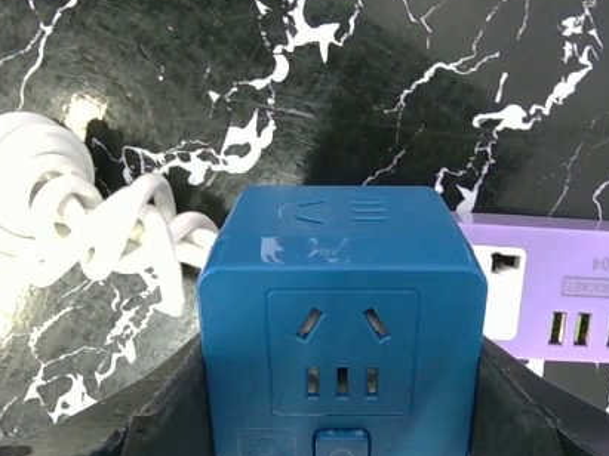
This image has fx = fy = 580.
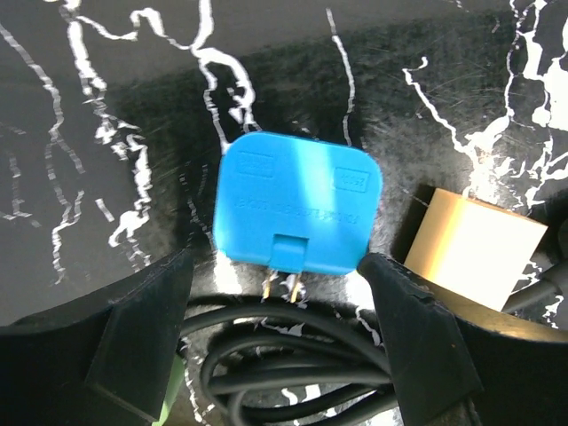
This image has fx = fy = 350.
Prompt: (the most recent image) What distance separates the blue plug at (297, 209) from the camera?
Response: approximately 133 mm

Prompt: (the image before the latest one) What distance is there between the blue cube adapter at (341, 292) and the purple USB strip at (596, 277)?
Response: approximately 128 mm

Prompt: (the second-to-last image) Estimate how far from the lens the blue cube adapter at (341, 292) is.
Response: approximately 115 mm

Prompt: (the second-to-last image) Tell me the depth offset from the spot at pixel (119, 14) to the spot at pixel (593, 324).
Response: approximately -37 mm

